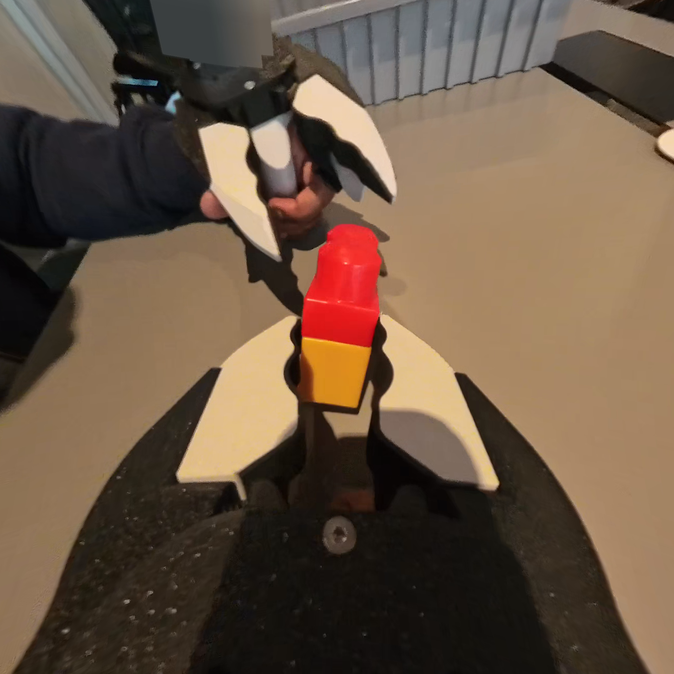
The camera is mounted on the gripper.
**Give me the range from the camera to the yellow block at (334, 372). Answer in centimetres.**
13.1 cm

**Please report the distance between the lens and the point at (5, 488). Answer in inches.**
7.2 in

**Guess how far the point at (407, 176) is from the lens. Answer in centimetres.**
29.1 cm

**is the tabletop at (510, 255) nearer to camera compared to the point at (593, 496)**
No

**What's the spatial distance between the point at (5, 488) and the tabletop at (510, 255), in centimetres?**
38.2 cm

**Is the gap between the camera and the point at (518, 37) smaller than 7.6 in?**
No

